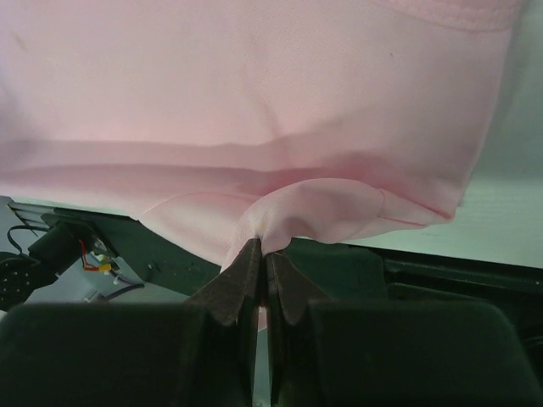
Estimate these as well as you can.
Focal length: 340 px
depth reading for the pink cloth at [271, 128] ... 177 mm
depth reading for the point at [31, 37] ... 241 mm
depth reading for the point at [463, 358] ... 30 mm
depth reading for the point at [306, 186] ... 164 mm
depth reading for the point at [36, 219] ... 639 mm
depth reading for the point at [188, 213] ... 237 mm
